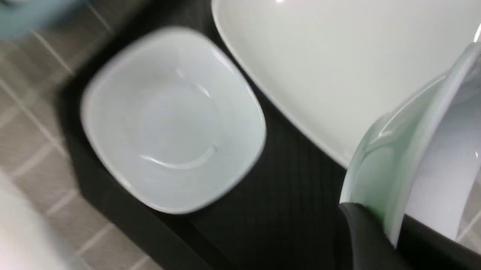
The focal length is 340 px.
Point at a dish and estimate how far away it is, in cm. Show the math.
Position in the image: (174, 123)
Edges: (120, 52), (227, 190)
Apparent span = √((227 − 120)² + (190 − 52)²) = 175 px
Actual span ≈ 13.3 cm
Distance = focal length × actual span ÷ apparent span = 340 × 13.3 ÷ 175 = 25.8 cm
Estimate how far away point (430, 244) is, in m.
0.09
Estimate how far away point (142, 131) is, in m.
0.27
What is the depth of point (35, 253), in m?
0.26
